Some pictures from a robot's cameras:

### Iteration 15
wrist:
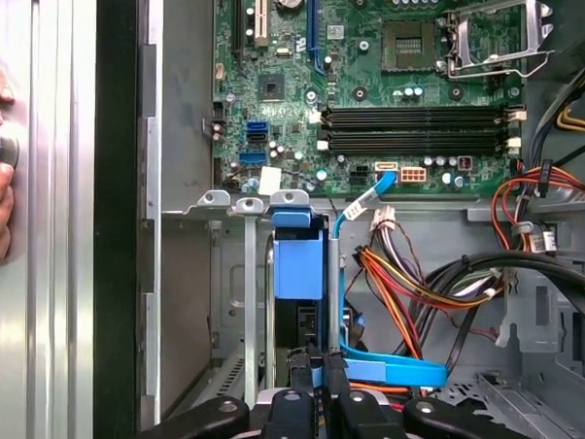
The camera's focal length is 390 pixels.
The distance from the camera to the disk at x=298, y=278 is 17.2 cm.
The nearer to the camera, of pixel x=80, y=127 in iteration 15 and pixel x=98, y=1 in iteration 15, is pixel x=98, y=1 in iteration 15.

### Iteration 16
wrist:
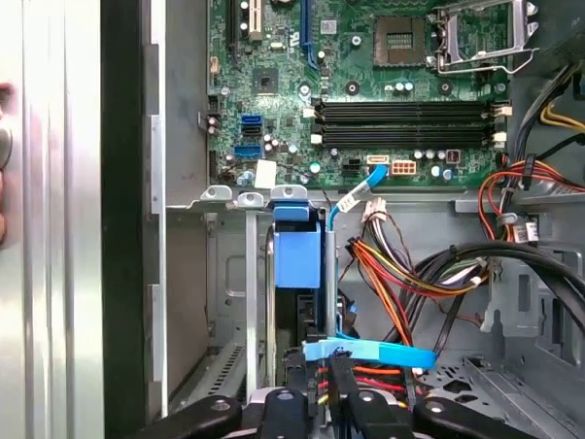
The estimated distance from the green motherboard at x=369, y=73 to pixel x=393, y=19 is 4.7 cm.
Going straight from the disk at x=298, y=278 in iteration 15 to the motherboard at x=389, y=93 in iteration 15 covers 20.3 cm.
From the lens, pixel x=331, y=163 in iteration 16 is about 32.1 cm away.
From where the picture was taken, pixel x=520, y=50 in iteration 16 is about 28.7 cm away.
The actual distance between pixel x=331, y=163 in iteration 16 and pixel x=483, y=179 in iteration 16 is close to 12.5 cm.
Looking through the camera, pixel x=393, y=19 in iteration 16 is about 31.7 cm away.
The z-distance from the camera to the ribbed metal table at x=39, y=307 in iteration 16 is 35.4 cm.
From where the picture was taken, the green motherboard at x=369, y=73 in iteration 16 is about 31.9 cm away.
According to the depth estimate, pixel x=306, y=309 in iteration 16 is 18.6 cm from the camera.
